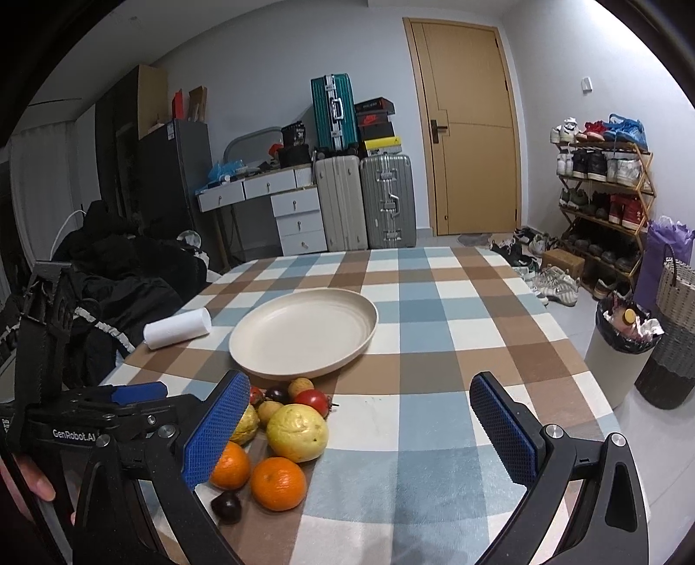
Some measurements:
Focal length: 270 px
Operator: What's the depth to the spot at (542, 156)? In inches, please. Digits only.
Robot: 80.0
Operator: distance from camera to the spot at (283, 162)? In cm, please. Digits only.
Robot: 190.5
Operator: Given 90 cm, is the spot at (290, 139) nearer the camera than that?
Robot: No.
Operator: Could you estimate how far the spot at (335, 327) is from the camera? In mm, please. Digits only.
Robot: 373
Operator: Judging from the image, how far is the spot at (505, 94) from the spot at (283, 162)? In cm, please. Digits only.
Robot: 258.7
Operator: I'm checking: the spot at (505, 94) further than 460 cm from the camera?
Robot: No.
